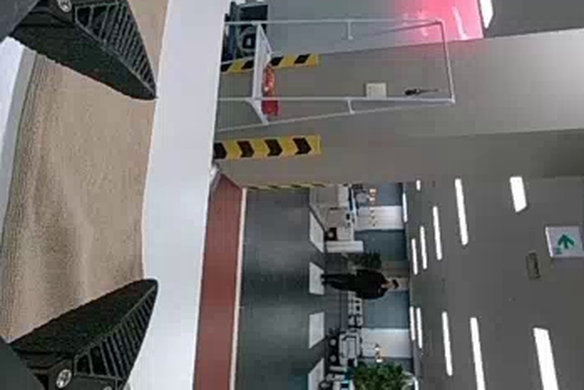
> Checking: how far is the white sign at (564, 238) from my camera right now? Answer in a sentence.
The distance between the lens and the white sign at (564, 238) is 2.68 m.
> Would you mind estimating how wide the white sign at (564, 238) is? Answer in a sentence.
For the white sign at (564, 238), the width is 0.23 m.
